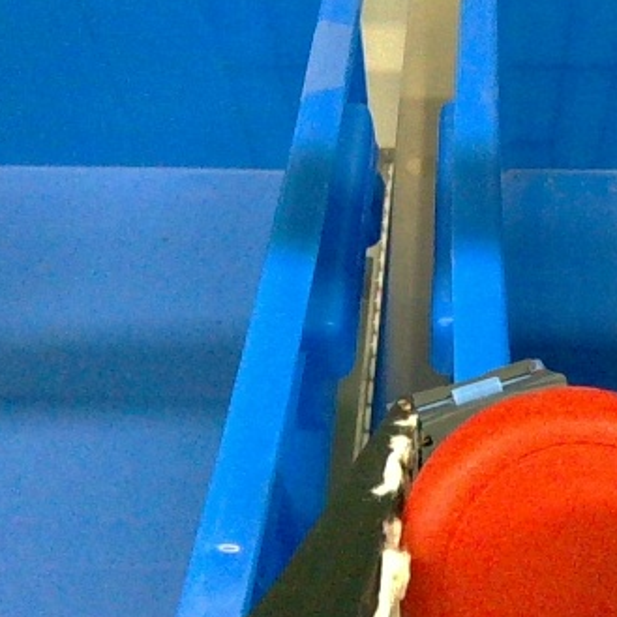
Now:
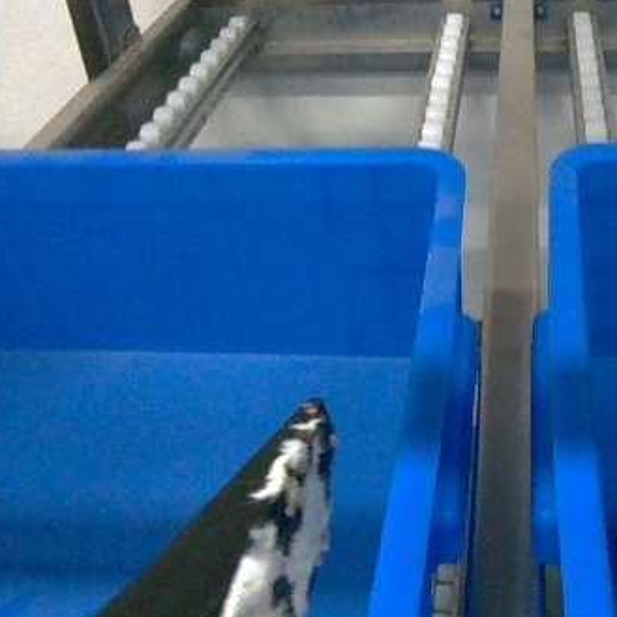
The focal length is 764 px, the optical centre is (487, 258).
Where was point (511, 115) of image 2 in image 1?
out of view
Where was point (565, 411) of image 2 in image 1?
[468, 204]
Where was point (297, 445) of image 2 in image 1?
on the gripper
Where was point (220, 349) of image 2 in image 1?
[99, 162]
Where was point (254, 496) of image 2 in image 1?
on the gripper
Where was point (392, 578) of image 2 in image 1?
[256, 387]
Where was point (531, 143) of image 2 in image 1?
out of view
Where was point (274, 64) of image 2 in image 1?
out of view
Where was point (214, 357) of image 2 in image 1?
[94, 171]
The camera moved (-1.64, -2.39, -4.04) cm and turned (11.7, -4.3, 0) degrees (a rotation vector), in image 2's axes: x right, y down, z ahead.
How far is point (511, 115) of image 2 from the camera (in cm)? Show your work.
In image 1: out of view, so can't triangulate
Estimated depth ≈ 74.2 cm
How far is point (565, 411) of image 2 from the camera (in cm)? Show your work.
In image 1: (468, 204)
Lens distortion: small
Without the rotation = (468, 204) rotated by (-11.7, 4.3, 0) degrees = (526, 361)
Parallax in y = 361 - 411 = -50 px
Pixels from centre = 361 - 258 = 103 px
Depth = (focal length · move down - pixels from centre · move ahead) / parallax = (764 · (-2.39) - 103 · (-4.04)) / (-50) = (-1825.96 - (-416.12)) / (-50) = -1409.84 / (-50) = 28.2 cm
